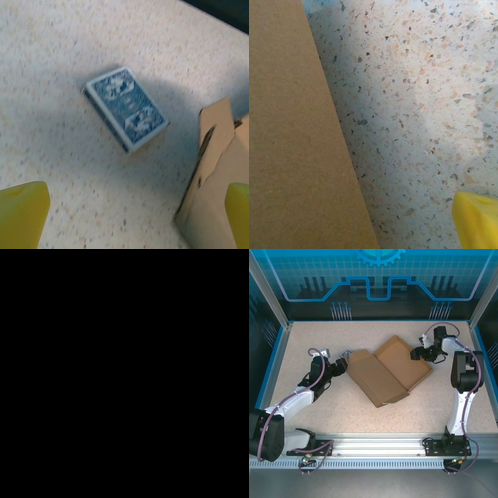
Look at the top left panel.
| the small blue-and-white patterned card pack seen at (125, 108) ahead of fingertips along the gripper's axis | 152 mm |
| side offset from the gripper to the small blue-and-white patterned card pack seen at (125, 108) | 13 mm to the left |
